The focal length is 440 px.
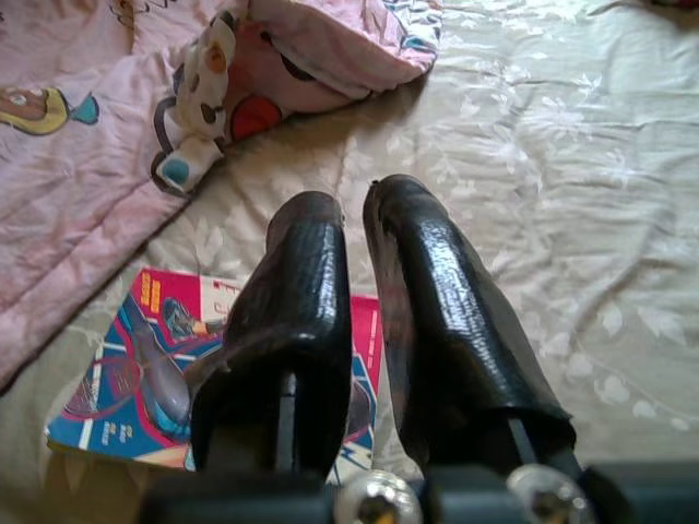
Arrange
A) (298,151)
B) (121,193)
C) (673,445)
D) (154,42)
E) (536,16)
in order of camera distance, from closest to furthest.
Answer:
(673,445), (121,193), (298,151), (154,42), (536,16)

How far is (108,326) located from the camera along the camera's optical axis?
34.7 cm

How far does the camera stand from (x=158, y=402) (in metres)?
0.302

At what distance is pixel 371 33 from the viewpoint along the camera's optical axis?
64.4cm

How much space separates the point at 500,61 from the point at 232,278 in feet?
1.739

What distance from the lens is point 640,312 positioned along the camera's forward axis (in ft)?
1.227

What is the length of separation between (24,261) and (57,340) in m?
0.078

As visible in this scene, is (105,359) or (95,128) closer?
(105,359)

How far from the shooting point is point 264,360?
7.1 cm

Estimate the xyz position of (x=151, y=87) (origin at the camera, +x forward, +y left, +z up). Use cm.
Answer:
(47.7, 21.4, 18.8)

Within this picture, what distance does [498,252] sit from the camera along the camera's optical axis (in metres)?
0.415

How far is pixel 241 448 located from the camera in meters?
0.069

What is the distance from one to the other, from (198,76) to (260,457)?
449 mm

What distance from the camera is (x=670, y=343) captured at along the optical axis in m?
0.356

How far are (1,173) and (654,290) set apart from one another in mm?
597

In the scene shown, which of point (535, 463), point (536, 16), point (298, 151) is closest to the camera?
point (535, 463)

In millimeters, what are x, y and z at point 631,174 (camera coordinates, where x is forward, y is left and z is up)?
(495, -331, 97)

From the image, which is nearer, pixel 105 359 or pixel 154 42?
pixel 105 359

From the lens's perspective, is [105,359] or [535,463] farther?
[105,359]

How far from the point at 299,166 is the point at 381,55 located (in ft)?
0.538

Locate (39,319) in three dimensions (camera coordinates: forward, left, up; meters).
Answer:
(0.335, 0.236, -0.048)

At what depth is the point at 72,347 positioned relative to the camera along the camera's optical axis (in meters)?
0.335

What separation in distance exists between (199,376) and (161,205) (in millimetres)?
182
